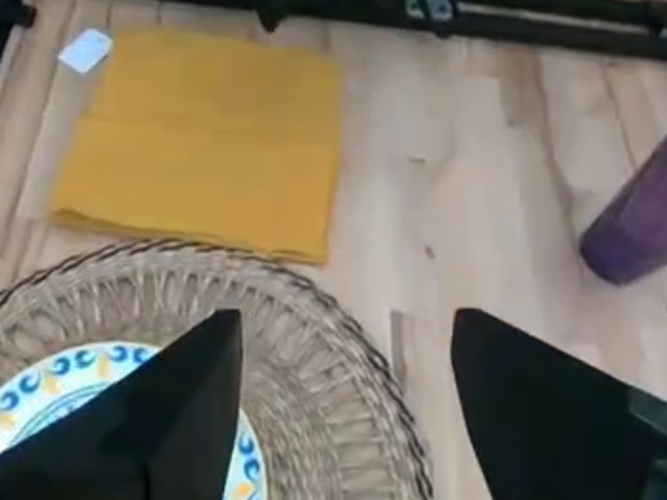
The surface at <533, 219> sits 0.586 meters from the camera.
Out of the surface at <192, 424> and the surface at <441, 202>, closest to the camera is the surface at <192, 424>.
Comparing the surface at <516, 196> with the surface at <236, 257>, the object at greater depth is the surface at <516, 196>.
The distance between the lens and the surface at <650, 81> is 0.708 meters.
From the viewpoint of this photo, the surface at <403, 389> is 0.485 meters away.
